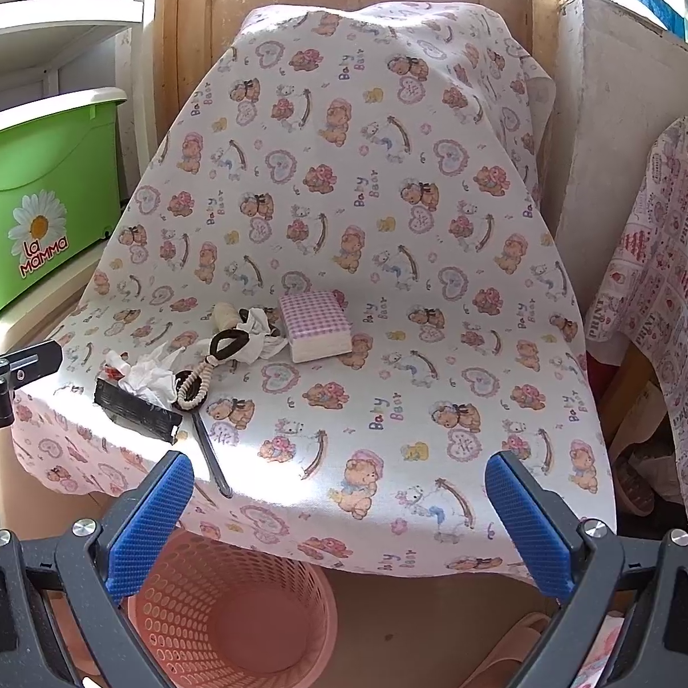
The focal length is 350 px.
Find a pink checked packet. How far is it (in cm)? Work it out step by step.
Position in the image: (315, 327)
Endpoints: (285, 330), (346, 318)
Size in the image = √((346 − 285)² + (330 − 318)²) = 62 px
True size ≈ 5.2 cm
Distance from the camera = focal length × true size / size in the image = 350 × 5.2 / 62 = 29.4 cm
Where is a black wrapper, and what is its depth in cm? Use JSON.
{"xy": [136, 409], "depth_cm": 23.2}
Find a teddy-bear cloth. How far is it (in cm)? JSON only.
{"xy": [398, 264], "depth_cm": 35.0}
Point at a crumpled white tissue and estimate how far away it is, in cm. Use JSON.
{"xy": [149, 378], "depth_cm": 24.7}
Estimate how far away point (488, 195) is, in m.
0.291
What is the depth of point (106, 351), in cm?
30.1
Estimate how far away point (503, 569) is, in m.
0.184
